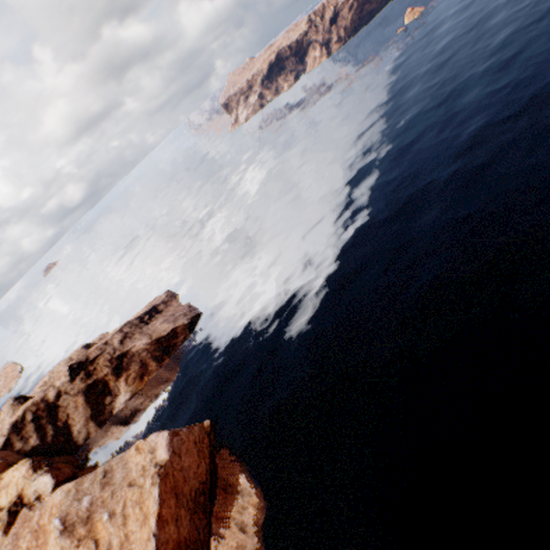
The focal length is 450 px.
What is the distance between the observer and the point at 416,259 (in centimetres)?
4877

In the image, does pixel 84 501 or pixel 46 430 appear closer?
pixel 84 501

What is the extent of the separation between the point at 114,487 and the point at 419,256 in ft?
129

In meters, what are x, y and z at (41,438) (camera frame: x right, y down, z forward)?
(-36.65, 26.14, 72.06)

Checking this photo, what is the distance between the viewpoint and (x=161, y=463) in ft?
132

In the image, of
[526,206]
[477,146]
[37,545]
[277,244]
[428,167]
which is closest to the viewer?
[526,206]

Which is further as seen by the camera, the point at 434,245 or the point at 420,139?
the point at 420,139

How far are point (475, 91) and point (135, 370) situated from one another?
69240 millimetres

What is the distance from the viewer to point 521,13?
7826 centimetres

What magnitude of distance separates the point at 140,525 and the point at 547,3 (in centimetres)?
9404

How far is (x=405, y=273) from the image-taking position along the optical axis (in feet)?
159

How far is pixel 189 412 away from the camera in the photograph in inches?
2289

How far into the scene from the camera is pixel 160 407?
211 ft

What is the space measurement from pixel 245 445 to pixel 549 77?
58.8 m

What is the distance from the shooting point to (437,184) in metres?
56.9

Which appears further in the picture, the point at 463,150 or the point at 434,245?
the point at 463,150

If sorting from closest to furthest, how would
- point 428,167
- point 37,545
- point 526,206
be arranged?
1. point 526,206
2. point 37,545
3. point 428,167

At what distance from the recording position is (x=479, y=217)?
46.5m

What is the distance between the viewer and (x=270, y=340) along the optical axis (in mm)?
57173

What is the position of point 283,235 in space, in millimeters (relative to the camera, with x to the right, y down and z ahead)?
(1783, -6602, 79029)

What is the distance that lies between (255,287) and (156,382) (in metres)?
21.7

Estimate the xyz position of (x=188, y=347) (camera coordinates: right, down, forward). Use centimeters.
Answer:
(-1365, 1192, 7247)

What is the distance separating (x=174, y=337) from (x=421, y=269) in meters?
44.2
